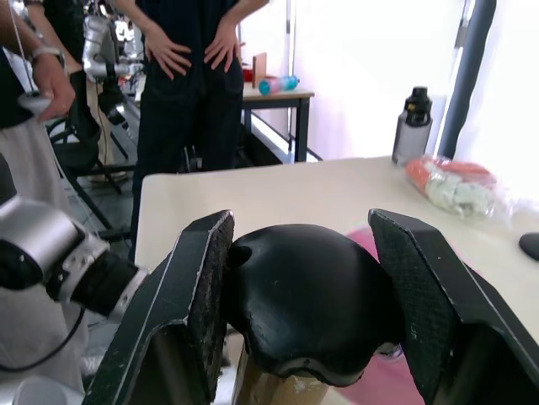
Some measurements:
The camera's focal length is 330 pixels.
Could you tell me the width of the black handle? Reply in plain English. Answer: 41 mm
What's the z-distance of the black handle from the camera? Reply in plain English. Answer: Looks like 69 mm.
